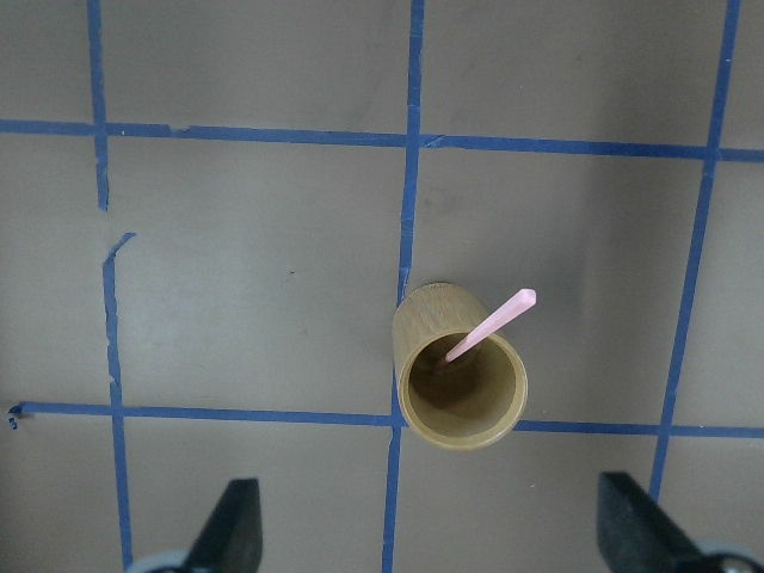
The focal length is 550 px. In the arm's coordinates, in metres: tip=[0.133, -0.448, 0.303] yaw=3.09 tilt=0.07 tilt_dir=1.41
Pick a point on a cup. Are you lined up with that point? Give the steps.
Cup: at (462, 402)
Spot straight below the gripper: (403, 305)
Gap right in the picture ≈ 0.041 m
Gap up in the picture ≈ -0.065 m
Picture right, in the arm's axes = (cos(yaw), sin(yaw)) = (cos(3.09), sin(3.09)) = (-0.999, 0.052)
Picture up, in the arm's axes = (-sin(yaw), cos(yaw)) = (-0.052, -0.999)
Move = gap right × picture right + gap up × picture up = 0.041 × (-0.999, 0.052) + (-0.065) × (-0.052, -0.999) = (-0.038, 0.067) m
New position = tip + move = (0.133, -0.448) + (-0.038, 0.067) = (0.095, -0.381) m
Length of the move = √((-0.038)² + 0.067²) = 0.077 m
Lined up (within 0.02 m)? 0.077 ≥ 0.02, so no
